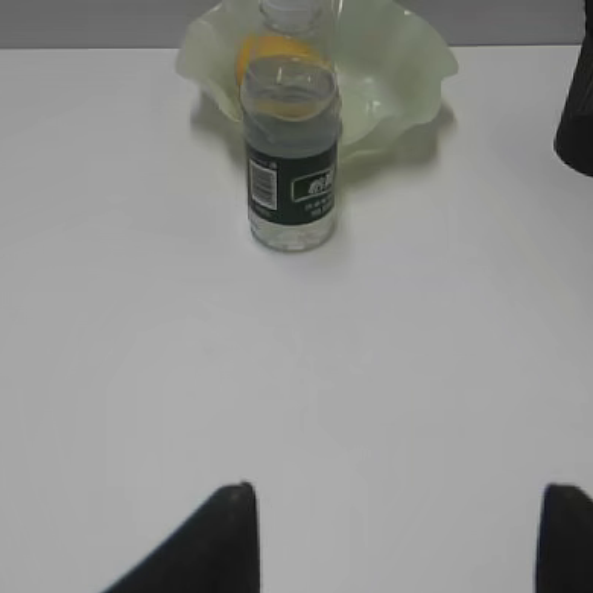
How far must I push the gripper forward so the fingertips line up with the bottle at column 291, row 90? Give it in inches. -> 13.9
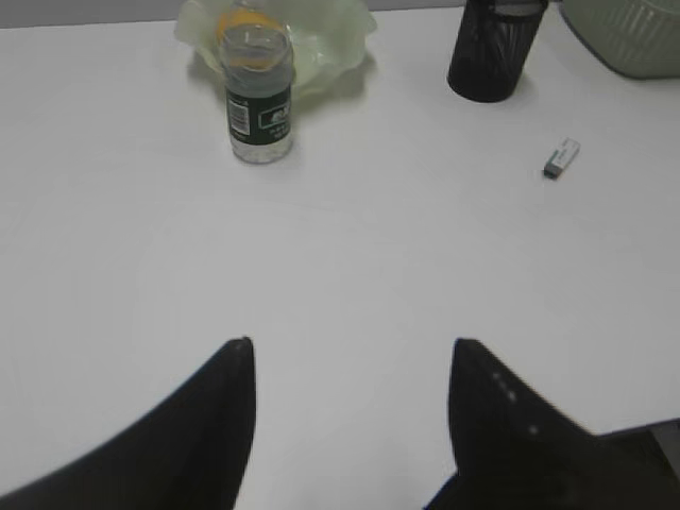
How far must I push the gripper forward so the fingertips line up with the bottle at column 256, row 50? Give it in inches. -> 13.5
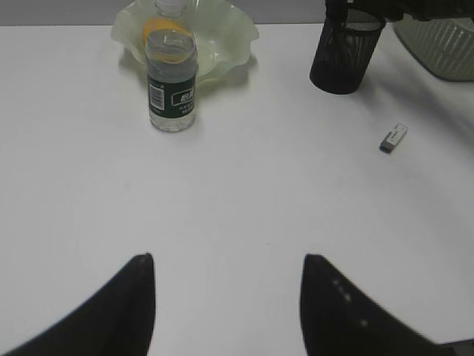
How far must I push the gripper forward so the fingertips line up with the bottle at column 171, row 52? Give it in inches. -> 13.8
